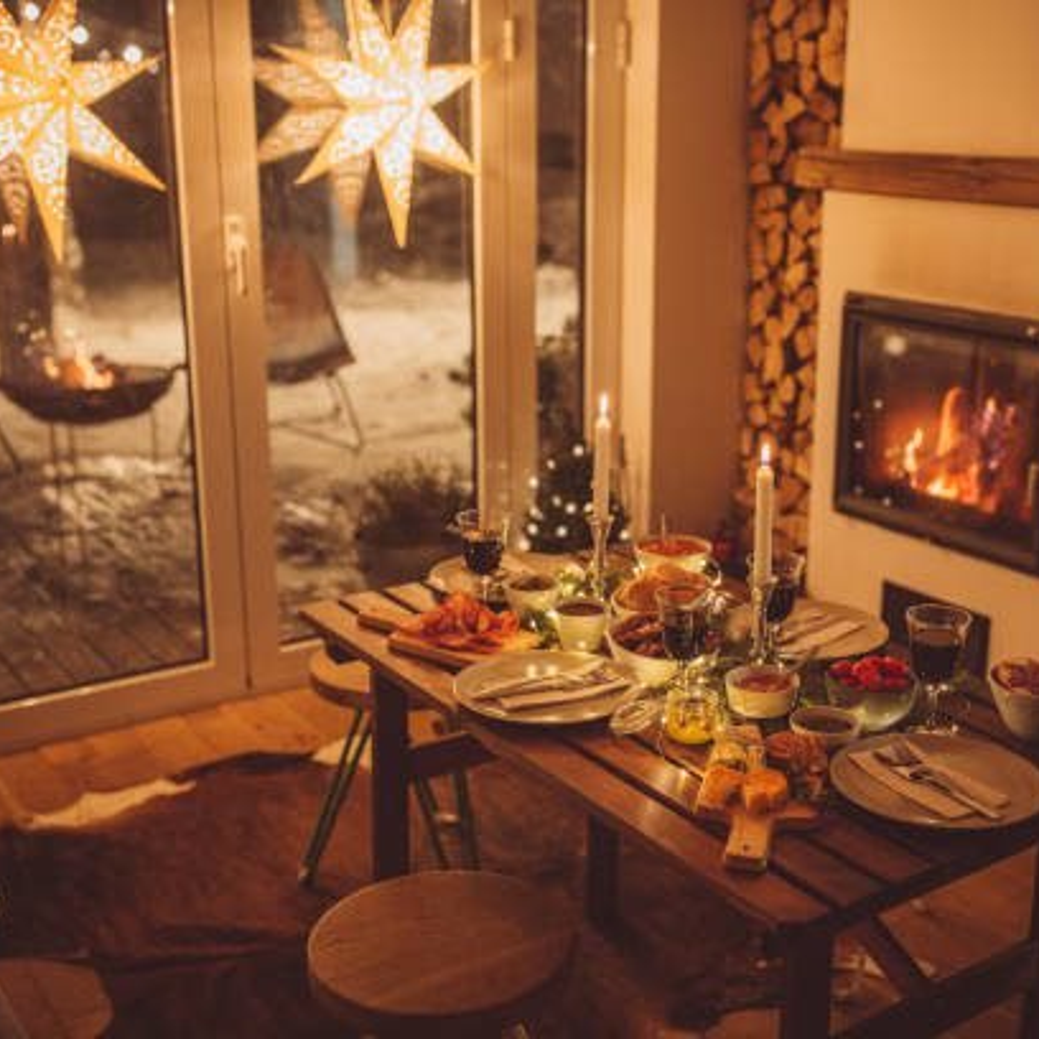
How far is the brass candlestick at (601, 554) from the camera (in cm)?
264.3
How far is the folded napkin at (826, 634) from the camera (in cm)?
243.9
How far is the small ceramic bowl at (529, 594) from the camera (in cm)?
259.2
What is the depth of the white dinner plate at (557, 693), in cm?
228.3
